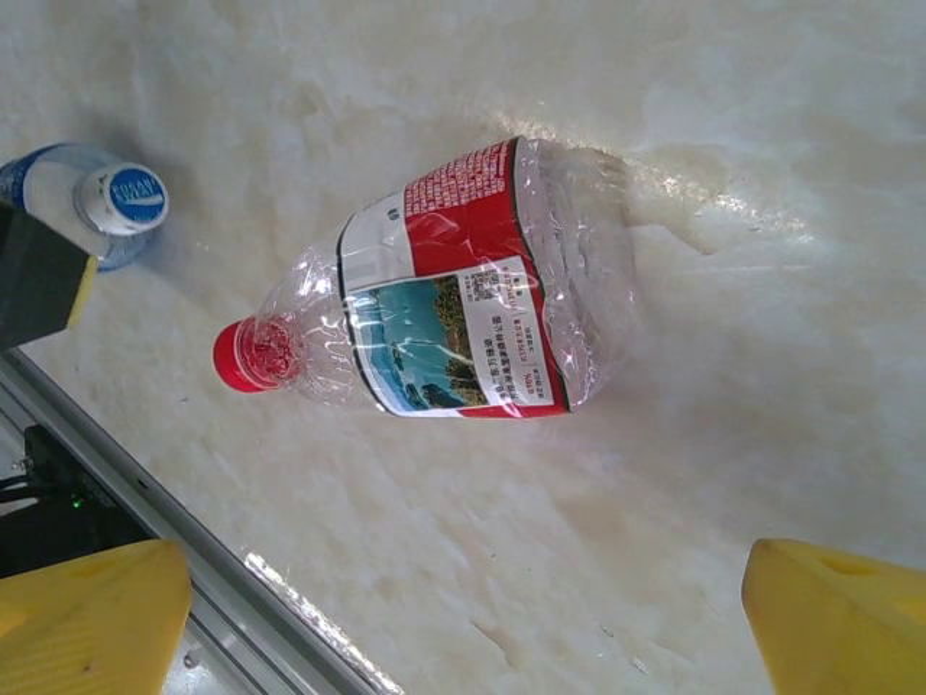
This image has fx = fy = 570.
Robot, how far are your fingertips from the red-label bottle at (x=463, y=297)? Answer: approx. 3.9 in
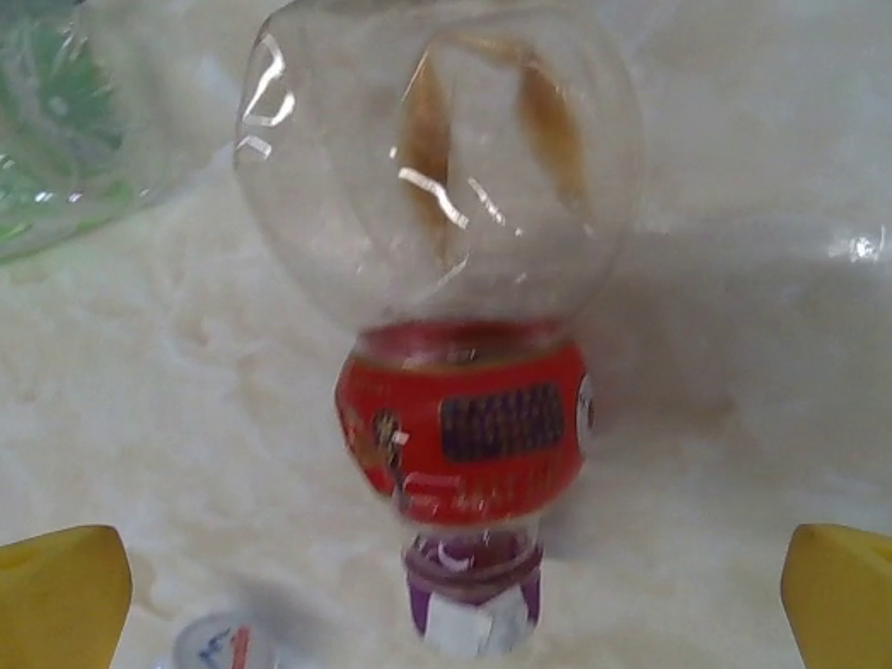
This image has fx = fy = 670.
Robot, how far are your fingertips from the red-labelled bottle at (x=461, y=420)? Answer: approx. 1.4 in
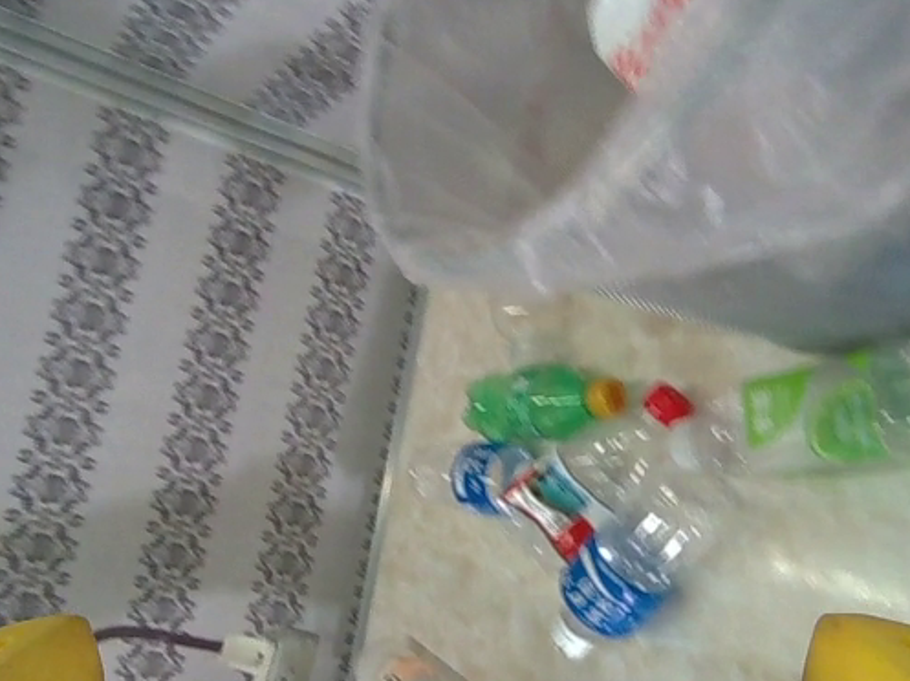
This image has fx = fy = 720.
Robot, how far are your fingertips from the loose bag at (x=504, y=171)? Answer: approx. 13.7 in
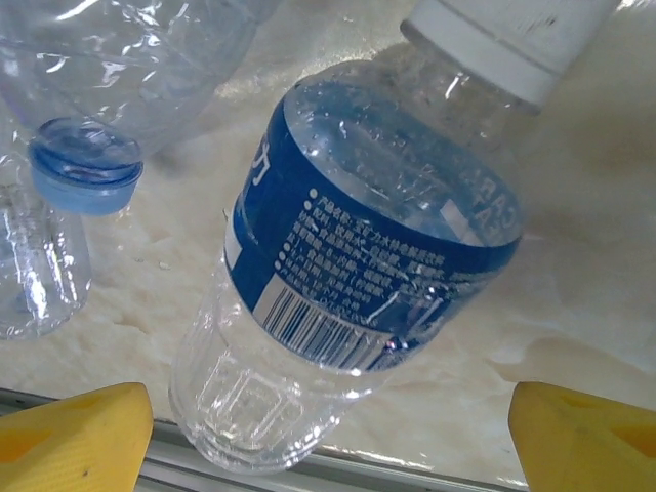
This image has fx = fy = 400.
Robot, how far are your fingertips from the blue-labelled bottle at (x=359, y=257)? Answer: approx. 1.5 in
